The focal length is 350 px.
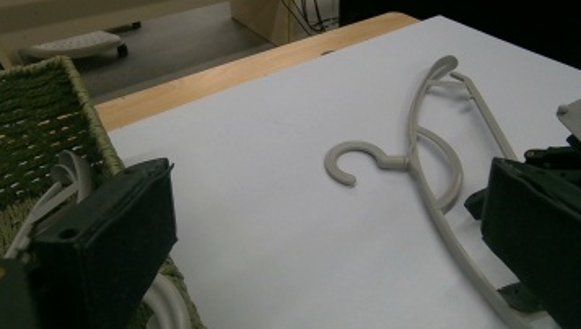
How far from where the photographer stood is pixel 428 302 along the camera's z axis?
26.2 cm

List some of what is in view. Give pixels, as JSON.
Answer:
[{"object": "hanger", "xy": [427, 145]}]

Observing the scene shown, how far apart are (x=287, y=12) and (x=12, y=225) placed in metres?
1.613

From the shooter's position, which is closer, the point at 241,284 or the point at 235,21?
the point at 241,284

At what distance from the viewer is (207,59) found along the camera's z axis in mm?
1724

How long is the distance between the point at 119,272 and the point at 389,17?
740mm

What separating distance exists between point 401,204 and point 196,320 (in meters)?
0.237

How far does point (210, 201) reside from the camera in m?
0.327

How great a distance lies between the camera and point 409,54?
54.4cm

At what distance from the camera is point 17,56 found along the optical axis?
1.323 meters

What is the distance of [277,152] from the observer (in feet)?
1.236

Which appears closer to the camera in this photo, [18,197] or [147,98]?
[18,197]

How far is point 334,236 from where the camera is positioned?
0.989 ft

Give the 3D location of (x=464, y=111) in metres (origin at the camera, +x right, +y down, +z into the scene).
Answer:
(0.217, -0.066, 0.436)

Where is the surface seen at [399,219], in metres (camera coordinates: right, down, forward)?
(0.097, 0.048, 0.315)

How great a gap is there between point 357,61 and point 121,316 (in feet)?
1.677

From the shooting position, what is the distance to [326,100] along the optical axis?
17.68 inches

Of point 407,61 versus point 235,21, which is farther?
point 235,21
